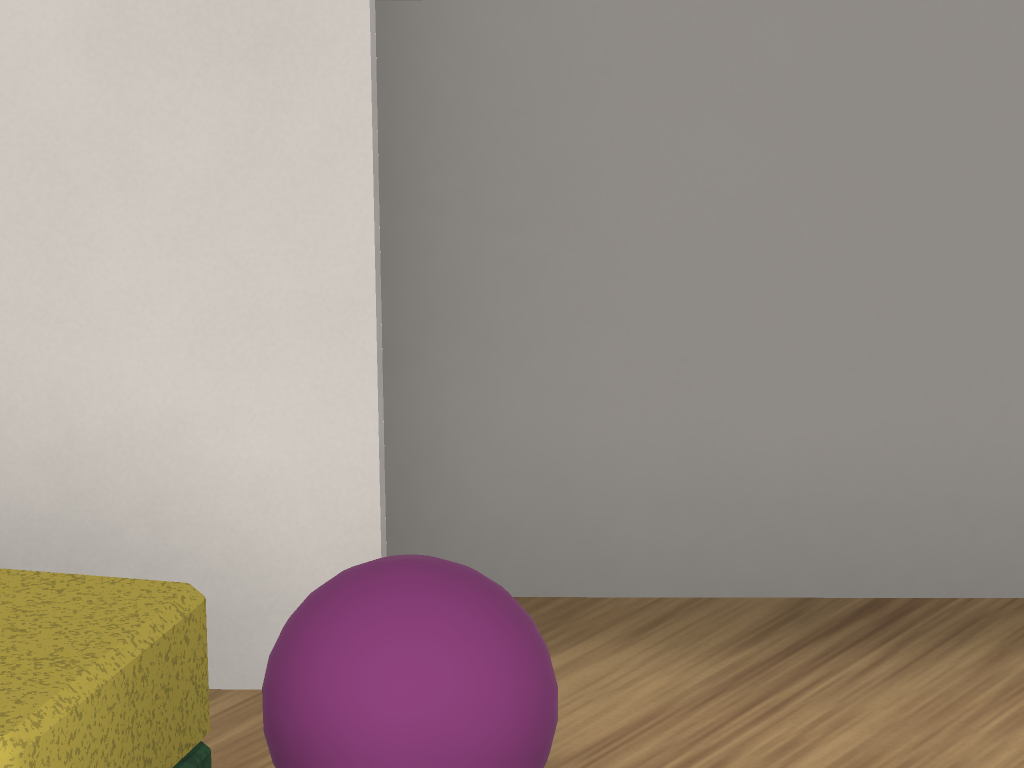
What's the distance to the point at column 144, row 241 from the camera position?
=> Approx. 49.0 centimetres.
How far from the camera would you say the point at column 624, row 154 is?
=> Approx. 50.0 centimetres.
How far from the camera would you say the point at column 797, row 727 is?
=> Approx. 48.7 centimetres.
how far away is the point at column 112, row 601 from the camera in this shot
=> Approx. 45.3 centimetres.
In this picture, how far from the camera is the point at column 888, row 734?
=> Approx. 48.4 centimetres.
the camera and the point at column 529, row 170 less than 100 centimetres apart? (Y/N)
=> Y.
